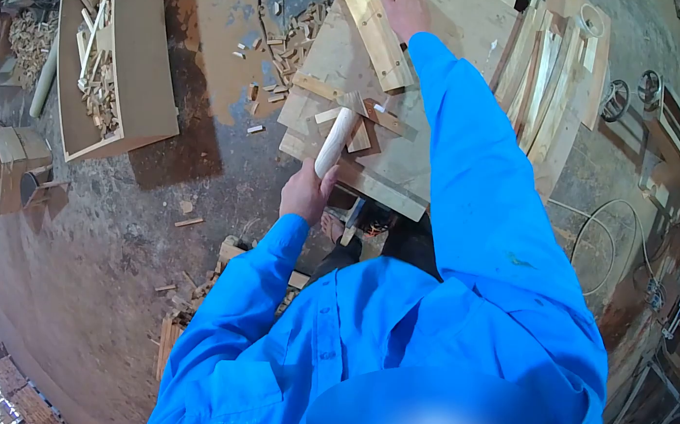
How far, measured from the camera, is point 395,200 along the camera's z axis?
620 mm

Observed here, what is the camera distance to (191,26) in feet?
4.27

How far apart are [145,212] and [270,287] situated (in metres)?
1.63

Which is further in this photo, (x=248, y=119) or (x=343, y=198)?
(x=248, y=119)

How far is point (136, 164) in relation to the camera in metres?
1.55

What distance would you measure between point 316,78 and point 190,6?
4.681ft

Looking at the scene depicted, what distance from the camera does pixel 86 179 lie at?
161.2 cm

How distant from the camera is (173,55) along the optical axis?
1352mm

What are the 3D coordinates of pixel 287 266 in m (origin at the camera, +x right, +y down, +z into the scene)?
(-0.087, 0.093, 0.495)

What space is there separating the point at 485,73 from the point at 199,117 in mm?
1420

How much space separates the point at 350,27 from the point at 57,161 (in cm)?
262.8

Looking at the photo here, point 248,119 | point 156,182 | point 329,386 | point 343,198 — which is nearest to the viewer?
point 329,386

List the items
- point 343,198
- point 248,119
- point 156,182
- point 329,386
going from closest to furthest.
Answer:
point 329,386 < point 343,198 < point 248,119 < point 156,182

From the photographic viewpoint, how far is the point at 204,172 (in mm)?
1507

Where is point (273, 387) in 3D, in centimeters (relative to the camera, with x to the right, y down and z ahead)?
(-5.2, 15.6, 22.7)

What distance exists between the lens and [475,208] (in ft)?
0.94

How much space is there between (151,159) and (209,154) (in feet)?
1.41

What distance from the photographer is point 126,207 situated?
163.3 centimetres

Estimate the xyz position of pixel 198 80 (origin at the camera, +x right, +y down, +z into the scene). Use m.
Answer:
(-0.746, -0.706, 1.367)

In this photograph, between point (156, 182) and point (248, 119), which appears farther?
point (156, 182)

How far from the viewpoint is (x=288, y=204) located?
55.1cm

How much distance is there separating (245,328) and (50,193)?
2.73m
